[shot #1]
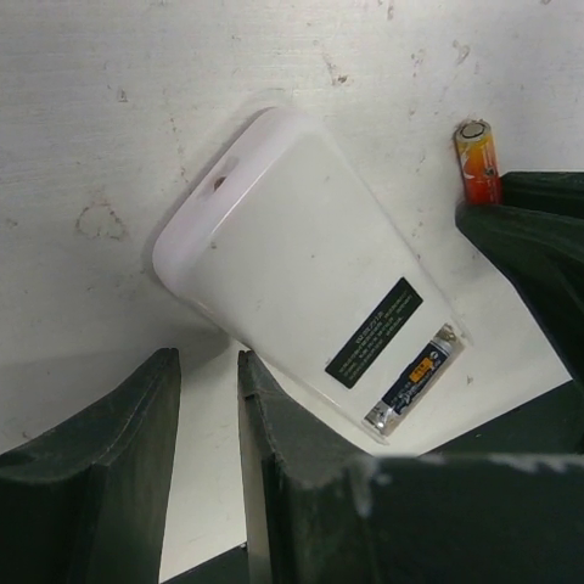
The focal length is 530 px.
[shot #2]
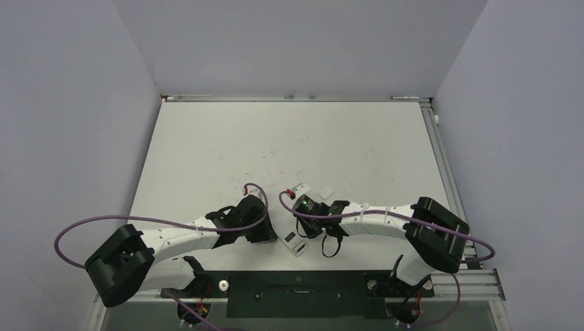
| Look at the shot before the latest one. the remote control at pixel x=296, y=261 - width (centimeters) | 5.1 |
